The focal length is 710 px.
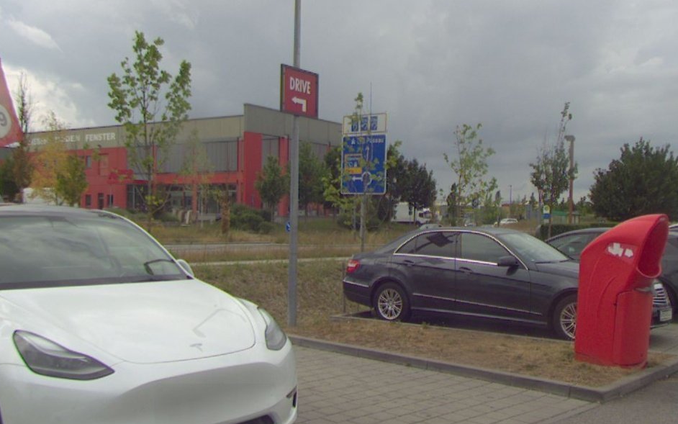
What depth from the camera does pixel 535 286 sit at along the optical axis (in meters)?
9.35

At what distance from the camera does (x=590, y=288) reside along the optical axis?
7.34 m

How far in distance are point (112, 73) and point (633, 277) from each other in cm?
994

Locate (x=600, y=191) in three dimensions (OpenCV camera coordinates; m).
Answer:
(16.57, -1.25, 45.68)

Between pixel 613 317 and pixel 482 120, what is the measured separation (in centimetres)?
1648

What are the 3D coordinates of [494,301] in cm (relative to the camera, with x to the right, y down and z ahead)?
(211, 117, 972)

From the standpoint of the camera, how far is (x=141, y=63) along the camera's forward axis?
43.0 feet

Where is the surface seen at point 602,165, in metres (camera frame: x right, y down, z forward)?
(16.70, -2.79, 45.69)

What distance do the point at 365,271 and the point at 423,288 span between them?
42.6 inches

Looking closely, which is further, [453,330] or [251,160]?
[251,160]

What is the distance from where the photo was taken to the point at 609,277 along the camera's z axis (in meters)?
7.20

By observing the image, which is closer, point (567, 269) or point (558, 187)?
point (567, 269)

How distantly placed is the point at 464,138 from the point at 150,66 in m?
12.1

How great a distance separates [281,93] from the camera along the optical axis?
1009cm

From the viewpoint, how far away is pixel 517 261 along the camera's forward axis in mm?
9493

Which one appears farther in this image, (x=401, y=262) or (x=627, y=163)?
(x=627, y=163)

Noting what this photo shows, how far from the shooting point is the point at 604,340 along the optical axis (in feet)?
23.7

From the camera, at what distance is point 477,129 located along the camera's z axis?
23158mm

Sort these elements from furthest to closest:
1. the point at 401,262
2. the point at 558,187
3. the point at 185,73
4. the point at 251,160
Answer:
the point at 251,160
the point at 558,187
the point at 185,73
the point at 401,262

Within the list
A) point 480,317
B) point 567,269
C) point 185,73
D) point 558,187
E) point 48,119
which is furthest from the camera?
point 48,119

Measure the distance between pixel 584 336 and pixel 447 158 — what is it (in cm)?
1561

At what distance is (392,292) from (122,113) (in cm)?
607

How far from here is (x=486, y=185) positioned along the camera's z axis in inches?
873
